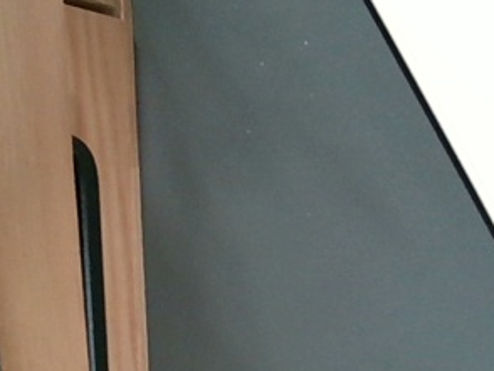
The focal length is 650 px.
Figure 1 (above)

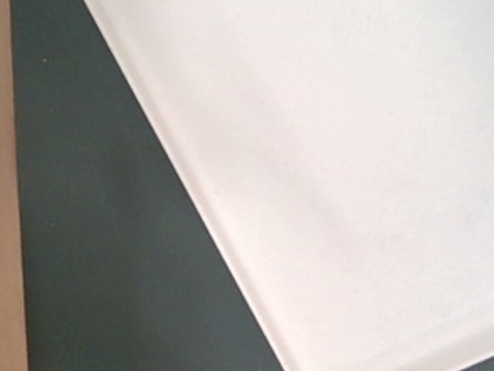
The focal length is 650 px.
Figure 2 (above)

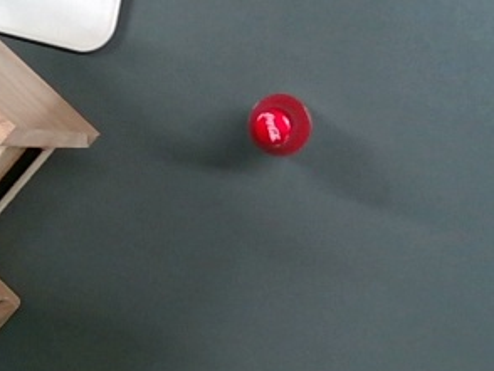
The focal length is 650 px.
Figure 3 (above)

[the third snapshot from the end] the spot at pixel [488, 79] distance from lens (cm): 33.7
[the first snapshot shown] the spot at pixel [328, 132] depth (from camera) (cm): 36.4
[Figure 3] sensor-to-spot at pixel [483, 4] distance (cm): 62.1
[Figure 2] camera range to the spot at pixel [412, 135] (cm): 35.0
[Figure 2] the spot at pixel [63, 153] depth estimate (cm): 37.4
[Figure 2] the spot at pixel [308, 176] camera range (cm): 35.7
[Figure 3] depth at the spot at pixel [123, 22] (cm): 65.5
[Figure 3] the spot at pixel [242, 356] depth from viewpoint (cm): 68.5
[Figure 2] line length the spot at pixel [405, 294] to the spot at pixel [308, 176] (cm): 8.5
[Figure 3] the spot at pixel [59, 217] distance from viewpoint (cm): 68.7
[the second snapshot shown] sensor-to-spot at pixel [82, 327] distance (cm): 38.5
